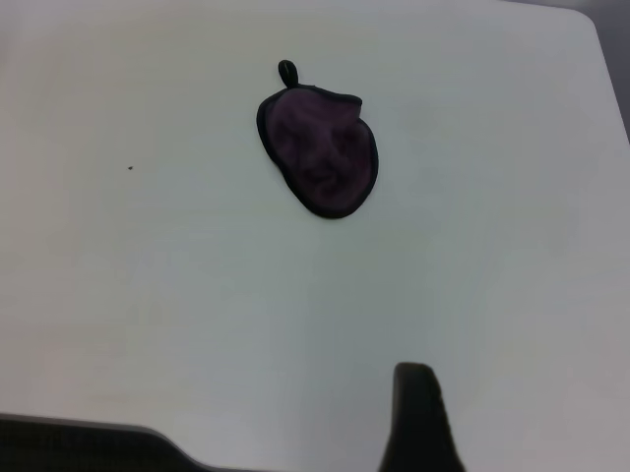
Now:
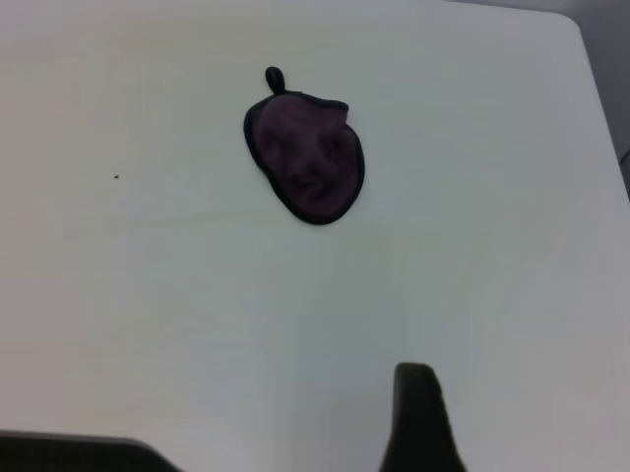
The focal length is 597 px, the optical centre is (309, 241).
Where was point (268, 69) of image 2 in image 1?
[281, 62]
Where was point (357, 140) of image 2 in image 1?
[371, 134]
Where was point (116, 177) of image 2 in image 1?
[130, 170]
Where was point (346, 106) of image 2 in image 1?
[360, 100]
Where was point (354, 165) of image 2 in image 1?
[368, 160]
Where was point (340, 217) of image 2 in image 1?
[353, 212]
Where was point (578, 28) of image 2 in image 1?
[593, 25]
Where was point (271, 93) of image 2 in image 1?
[284, 87]
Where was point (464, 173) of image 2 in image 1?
[478, 168]
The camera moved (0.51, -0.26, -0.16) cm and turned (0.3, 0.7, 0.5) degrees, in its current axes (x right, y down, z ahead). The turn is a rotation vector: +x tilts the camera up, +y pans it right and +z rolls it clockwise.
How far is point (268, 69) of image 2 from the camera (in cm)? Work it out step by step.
Match in image 1: (281, 62)
Lens distortion: small
Corrected for the turn = (281, 62) rotated by (-0.3, -0.7, -0.5) degrees = (272, 66)
Parallax in x = 272 - 268 = 4 px, too small to triangulate
Depth ≈ 67.3 cm
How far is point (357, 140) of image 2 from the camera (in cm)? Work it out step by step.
Match in image 1: (371, 134)
Lens distortion: small
Corrected for the turn = (371, 134) rotated by (-0.3, -0.7, -0.5) degrees = (363, 137)
Parallax in x = 363 - 357 = 6 px, too small to triangulate
Depth ≈ 61.8 cm
